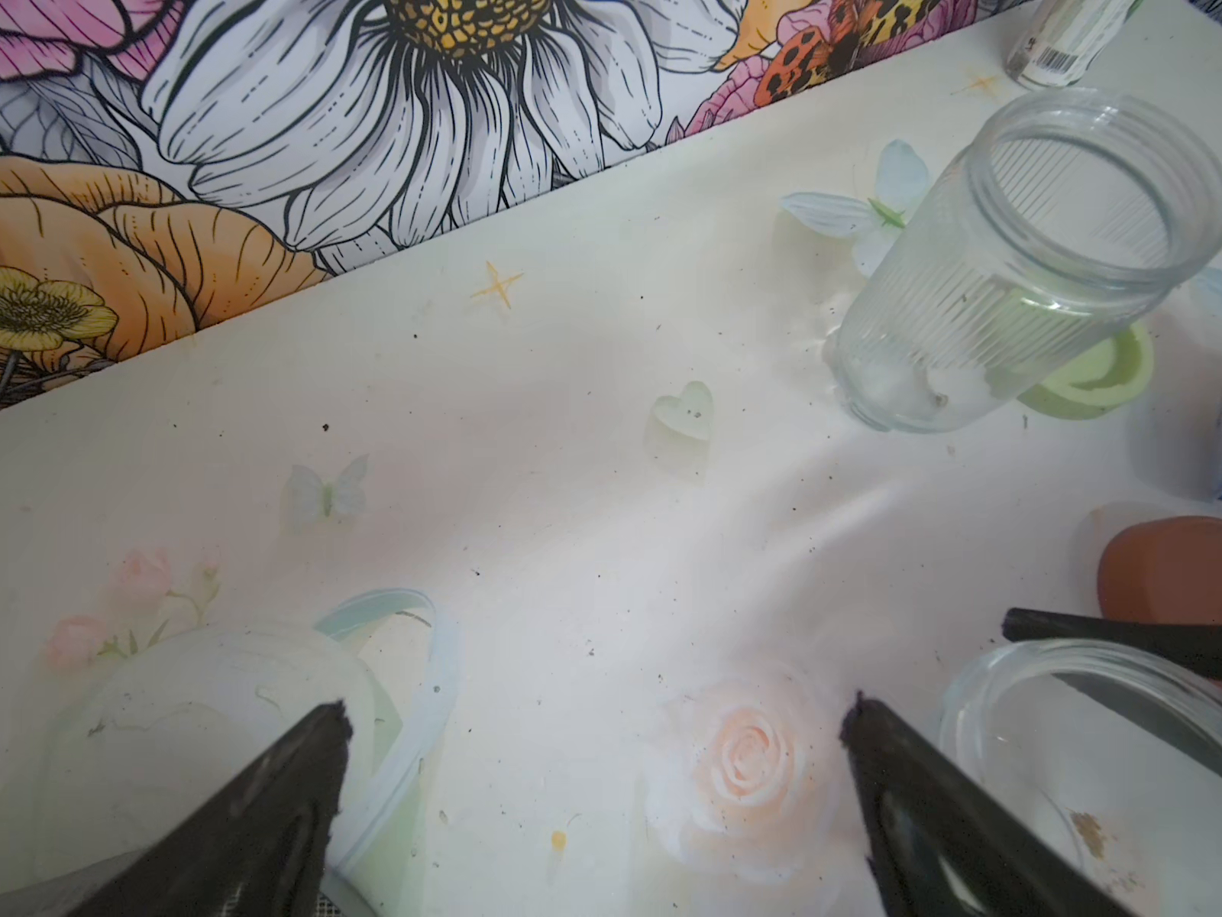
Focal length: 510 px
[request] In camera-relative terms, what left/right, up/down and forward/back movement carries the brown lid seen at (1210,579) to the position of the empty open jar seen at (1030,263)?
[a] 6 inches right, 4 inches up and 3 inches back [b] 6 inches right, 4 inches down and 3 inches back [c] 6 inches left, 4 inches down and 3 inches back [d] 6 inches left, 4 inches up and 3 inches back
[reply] [d] 6 inches left, 4 inches up and 3 inches back
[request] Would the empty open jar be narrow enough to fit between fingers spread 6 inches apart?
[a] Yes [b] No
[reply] [a] Yes
